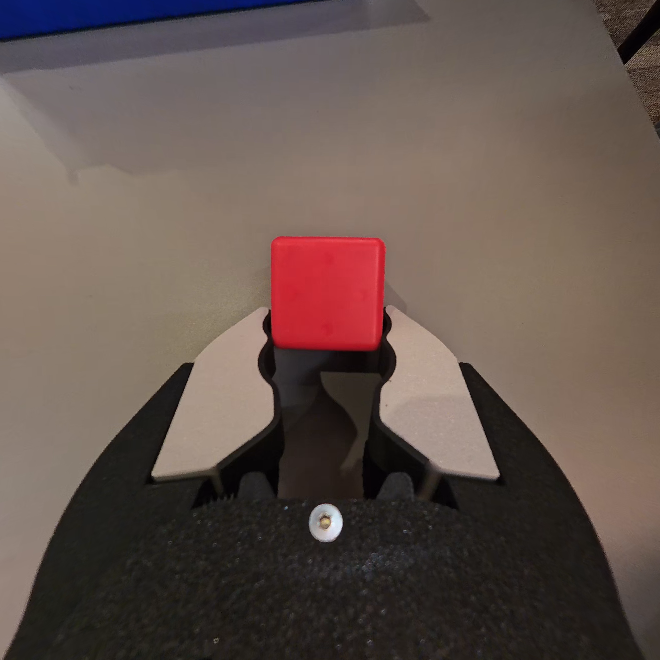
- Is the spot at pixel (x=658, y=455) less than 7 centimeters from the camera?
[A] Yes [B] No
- [B]
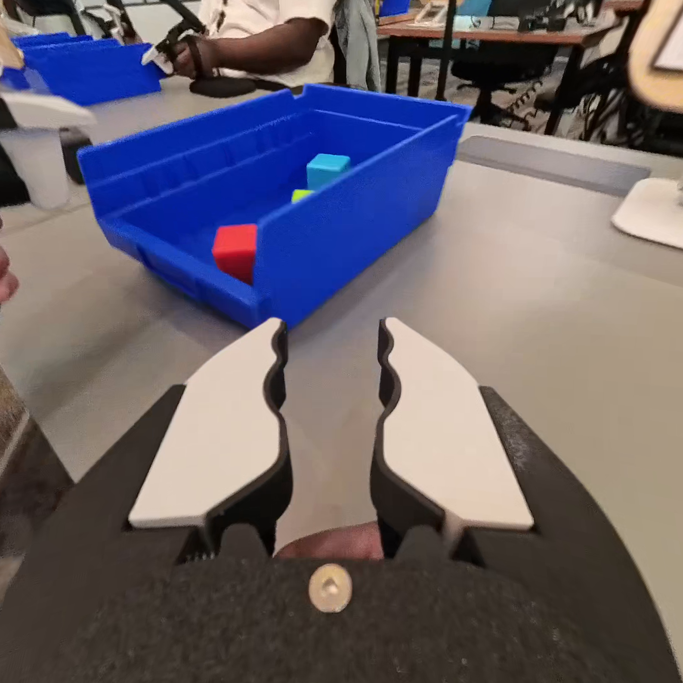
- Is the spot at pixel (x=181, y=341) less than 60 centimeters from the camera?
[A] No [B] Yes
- [B]
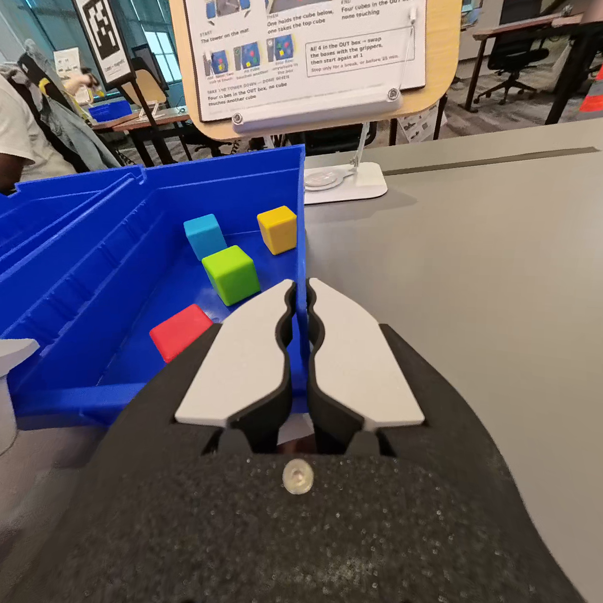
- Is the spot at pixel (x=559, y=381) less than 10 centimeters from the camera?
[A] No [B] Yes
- [A]
